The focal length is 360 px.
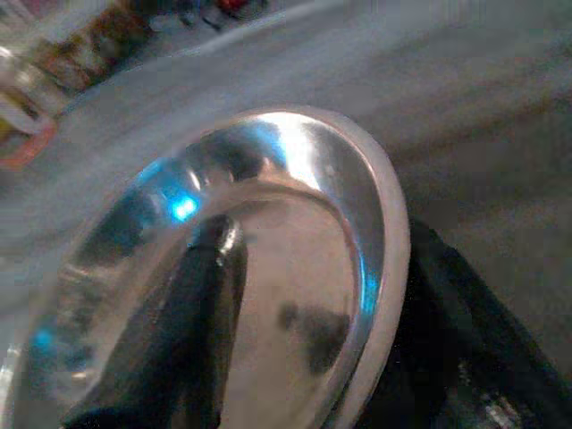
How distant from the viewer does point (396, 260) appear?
75mm

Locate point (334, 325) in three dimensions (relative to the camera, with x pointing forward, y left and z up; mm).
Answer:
(105, -14, -34)

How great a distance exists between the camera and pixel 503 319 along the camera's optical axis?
2.48 inches

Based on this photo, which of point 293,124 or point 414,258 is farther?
point 293,124

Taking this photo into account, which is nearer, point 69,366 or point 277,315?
point 277,315

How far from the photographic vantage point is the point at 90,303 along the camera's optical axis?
169 millimetres

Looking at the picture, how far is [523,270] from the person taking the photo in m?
0.075

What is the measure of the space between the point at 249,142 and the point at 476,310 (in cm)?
12.2

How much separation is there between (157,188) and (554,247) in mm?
164

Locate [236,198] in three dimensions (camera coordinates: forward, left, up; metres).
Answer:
(0.174, 0.024, 0.005)

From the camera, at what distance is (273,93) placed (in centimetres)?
18.5

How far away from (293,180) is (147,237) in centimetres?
8.4

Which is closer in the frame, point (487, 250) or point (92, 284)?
point (487, 250)

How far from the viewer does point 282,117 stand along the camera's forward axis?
149 mm

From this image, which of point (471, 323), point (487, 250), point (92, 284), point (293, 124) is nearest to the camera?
point (471, 323)

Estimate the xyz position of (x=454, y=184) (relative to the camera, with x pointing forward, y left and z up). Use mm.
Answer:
(105, -49, 7)

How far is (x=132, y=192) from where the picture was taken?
0.182 m

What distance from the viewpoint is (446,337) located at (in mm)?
61

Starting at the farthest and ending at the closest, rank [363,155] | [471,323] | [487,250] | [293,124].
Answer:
1. [293,124]
2. [363,155]
3. [487,250]
4. [471,323]

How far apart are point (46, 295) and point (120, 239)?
0.130 feet

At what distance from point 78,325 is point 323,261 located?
0.119 meters

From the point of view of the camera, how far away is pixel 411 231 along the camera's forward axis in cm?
8.5

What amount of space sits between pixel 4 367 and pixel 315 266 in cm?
14.0
